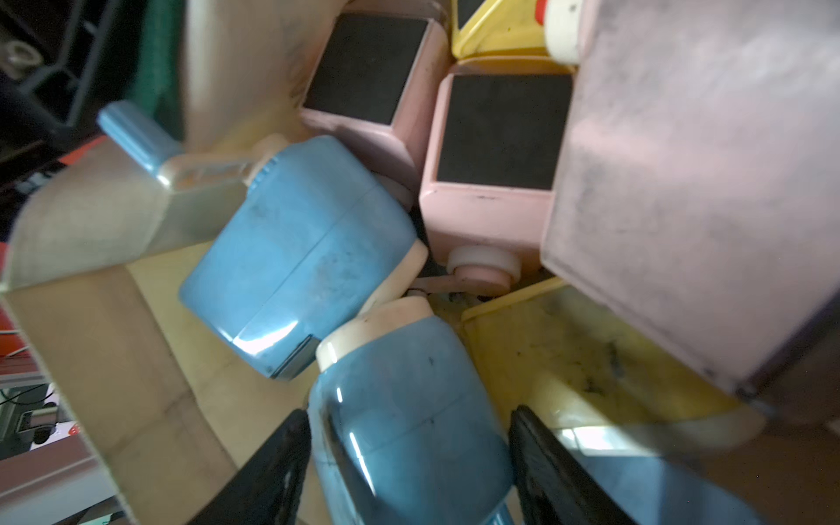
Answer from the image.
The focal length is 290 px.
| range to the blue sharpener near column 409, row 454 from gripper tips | 16 millimeters. |
